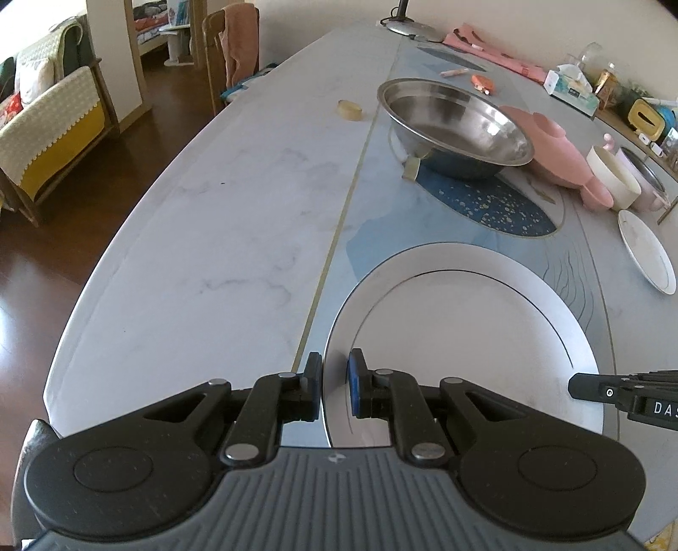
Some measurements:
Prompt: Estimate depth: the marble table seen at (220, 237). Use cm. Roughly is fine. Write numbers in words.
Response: Twenty-four centimetres

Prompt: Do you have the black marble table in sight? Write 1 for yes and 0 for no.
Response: 0

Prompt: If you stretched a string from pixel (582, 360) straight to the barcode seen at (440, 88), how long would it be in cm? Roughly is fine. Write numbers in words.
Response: Can't see any barcode

